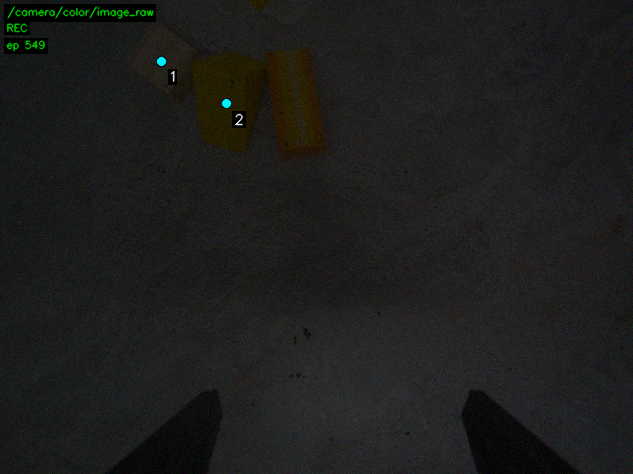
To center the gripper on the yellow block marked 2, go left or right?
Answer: left
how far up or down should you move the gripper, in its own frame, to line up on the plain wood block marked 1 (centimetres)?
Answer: up: 11.2 cm
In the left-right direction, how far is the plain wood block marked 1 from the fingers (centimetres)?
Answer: left: 10.6 cm
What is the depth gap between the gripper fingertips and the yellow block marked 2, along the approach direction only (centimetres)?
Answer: 11.4 cm
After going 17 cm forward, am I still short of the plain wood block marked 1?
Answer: no
